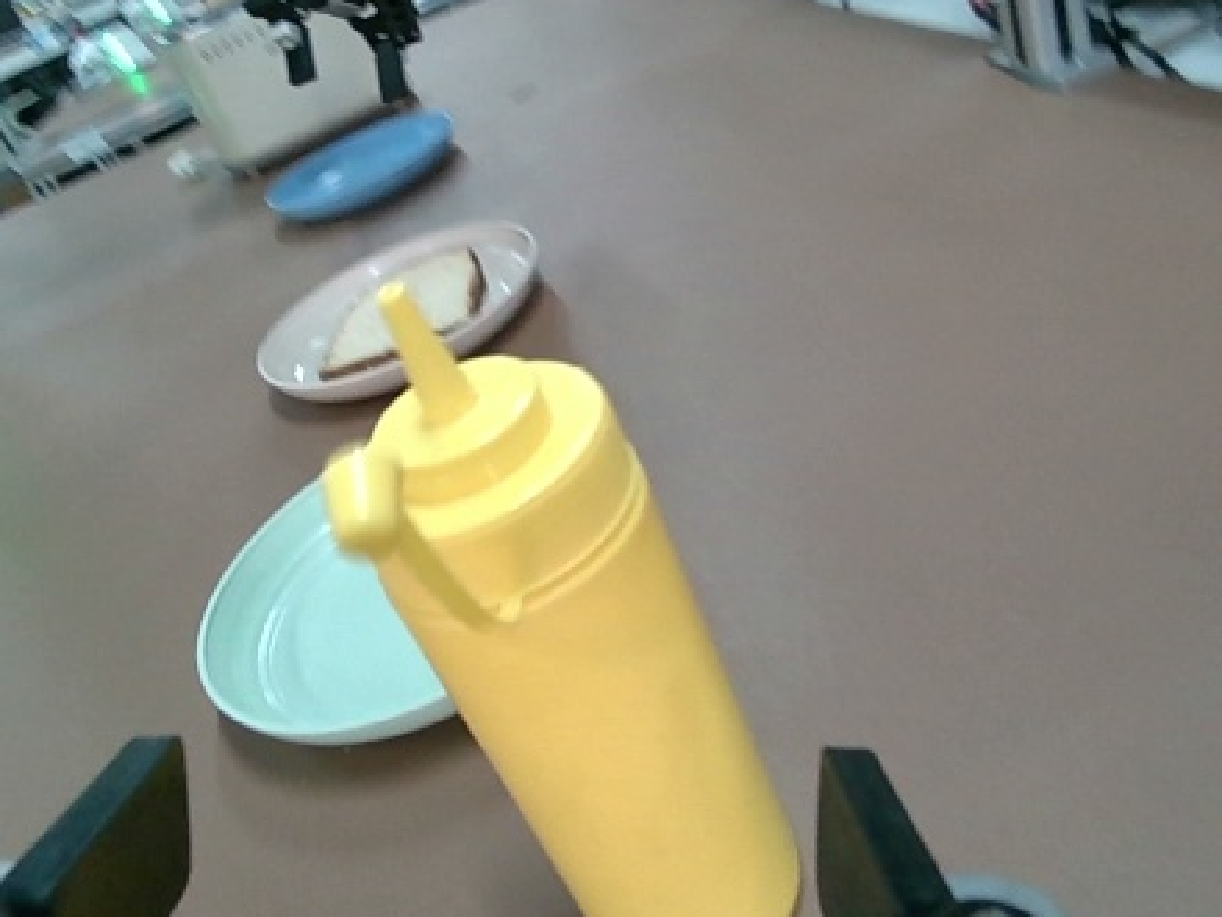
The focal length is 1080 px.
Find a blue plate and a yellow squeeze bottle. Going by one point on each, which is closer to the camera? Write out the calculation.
Blue plate: pixel (356, 170), depth: about 105.2 cm
Yellow squeeze bottle: pixel (565, 626), depth: about 21.7 cm
Depths: 21.7 < 105.2
Answer: yellow squeeze bottle
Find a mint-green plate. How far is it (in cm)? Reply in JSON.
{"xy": [290, 651], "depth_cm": 45.4}
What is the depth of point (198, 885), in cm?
37.4
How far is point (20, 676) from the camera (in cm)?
53.2
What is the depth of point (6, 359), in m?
1.007
